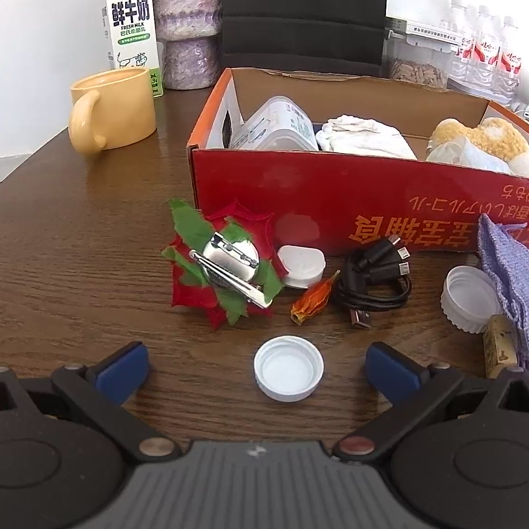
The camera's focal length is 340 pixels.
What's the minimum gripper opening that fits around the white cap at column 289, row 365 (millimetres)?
30mm.
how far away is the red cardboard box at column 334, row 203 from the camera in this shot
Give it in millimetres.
176mm.
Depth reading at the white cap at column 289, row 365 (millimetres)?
146mm.
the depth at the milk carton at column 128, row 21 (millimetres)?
391mm.
